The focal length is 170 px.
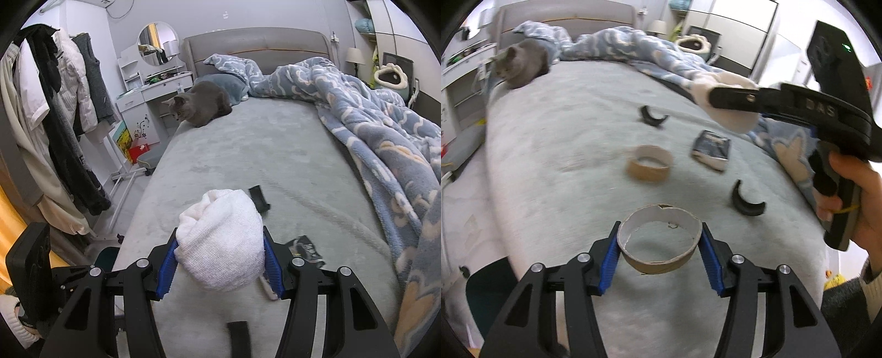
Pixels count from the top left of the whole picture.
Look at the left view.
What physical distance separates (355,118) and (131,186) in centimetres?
142.8

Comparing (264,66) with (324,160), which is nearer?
(324,160)

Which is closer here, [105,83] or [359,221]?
[359,221]

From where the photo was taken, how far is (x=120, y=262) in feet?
0.778

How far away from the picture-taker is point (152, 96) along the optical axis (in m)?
1.318

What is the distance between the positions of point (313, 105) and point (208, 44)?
1218mm

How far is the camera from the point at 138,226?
11.59 inches

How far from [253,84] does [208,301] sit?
1.033m

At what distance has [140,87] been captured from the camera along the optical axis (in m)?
1.378

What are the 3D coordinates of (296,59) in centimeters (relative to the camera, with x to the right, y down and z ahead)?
(74.0, -122.9, 118.8)

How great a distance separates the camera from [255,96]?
87.3cm

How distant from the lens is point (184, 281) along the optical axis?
7.44 inches

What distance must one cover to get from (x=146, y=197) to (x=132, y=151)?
53.68 inches

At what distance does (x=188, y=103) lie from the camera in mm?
551

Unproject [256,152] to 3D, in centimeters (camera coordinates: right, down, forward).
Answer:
(8.7, -7.9, 39.3)

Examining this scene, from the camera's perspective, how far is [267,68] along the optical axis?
4.112 ft

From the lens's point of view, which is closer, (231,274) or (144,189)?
(231,274)
